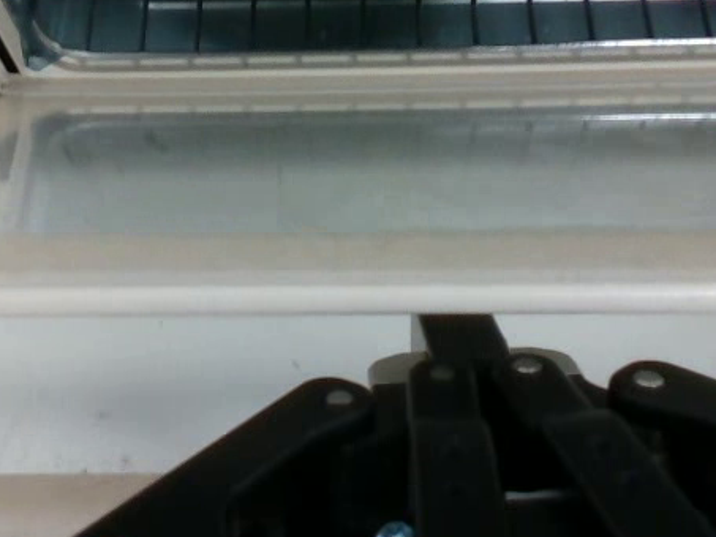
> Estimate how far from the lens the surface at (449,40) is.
around 15.5 inches
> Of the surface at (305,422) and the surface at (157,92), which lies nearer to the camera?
the surface at (305,422)
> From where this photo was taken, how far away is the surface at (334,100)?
around 14.8 inches
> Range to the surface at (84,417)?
around 15.3 inches
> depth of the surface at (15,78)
around 15.2 inches
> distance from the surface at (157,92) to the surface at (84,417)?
around 5.4 inches
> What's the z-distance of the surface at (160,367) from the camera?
around 15.8 inches
